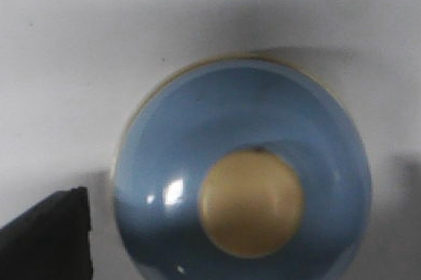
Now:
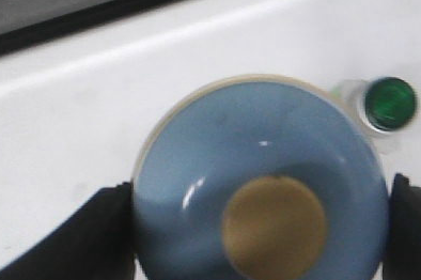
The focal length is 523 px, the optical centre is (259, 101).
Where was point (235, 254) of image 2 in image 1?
moved
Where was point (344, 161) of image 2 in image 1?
moved
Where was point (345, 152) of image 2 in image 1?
moved
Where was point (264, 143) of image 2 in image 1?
moved
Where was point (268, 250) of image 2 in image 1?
moved
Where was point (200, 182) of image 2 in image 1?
moved
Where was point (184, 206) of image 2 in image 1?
moved
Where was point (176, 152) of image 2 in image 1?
moved
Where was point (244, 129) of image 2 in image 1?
moved
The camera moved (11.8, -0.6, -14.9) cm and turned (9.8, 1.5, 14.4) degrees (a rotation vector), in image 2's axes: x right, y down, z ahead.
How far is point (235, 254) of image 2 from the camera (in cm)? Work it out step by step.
In image 1: it moved, so can't triangulate
Depth by eye ≈ 9.7 cm
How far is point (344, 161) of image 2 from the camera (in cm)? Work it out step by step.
In image 1: it moved, so can't triangulate
Depth by eye ≈ 10.4 cm
